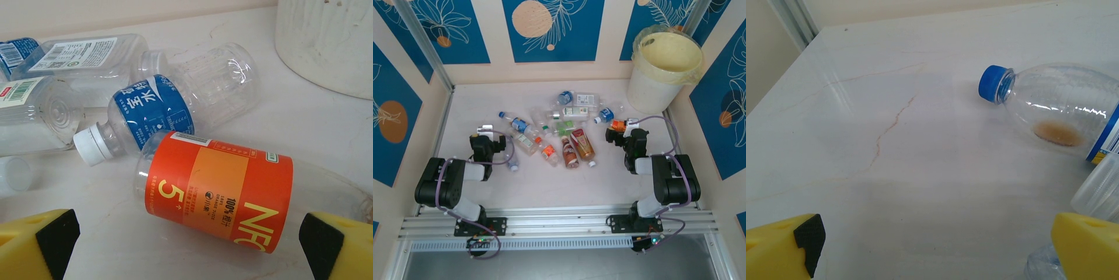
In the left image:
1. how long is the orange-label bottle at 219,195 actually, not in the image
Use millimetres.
74 mm.
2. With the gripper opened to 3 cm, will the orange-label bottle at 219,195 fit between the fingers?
No.
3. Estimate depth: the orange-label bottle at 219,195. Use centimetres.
11.9 cm.
